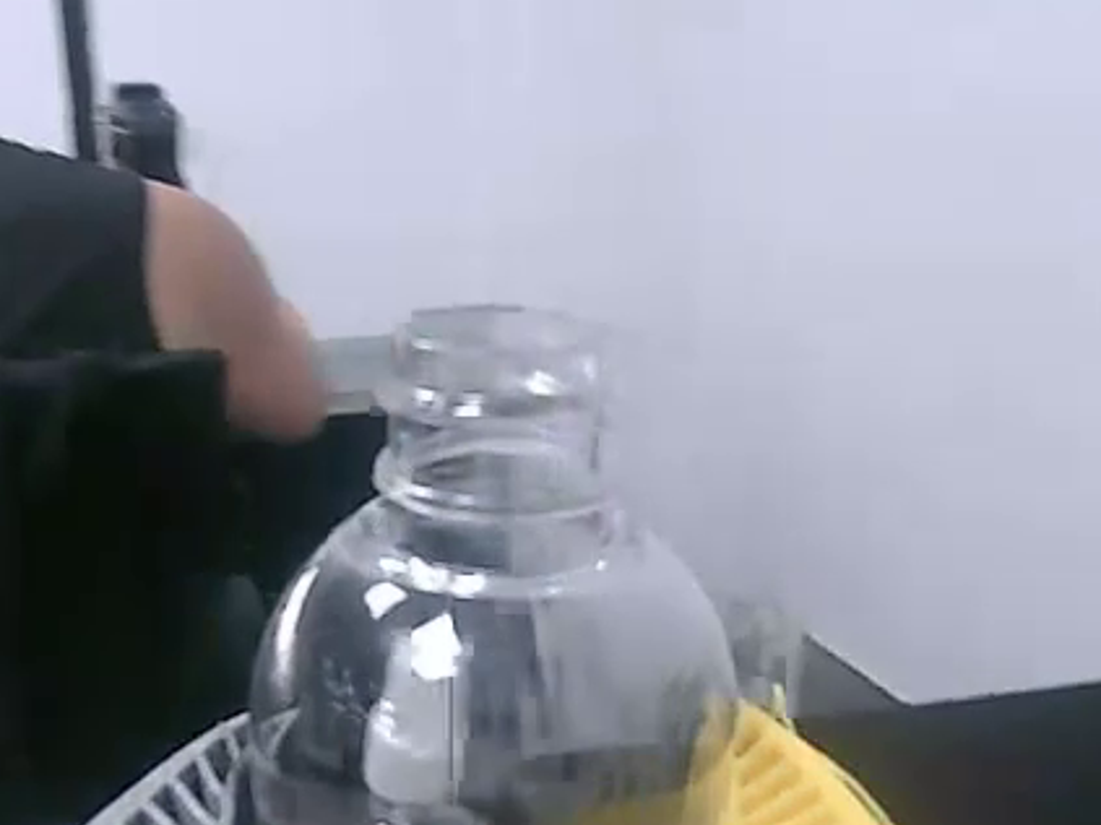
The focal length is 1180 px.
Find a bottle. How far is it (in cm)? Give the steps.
Pixel: (498, 688)
Edges: (256, 731), (730, 731)
Span in pixels = 730 - 256 = 474 px
Real span: about 4.3 cm
Distance from the camera = focal length * real span / span in pixels = 1180 * 4.3 / 474 = 10.7 cm
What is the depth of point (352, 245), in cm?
190.5
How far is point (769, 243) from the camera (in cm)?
147.1
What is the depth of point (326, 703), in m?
0.103
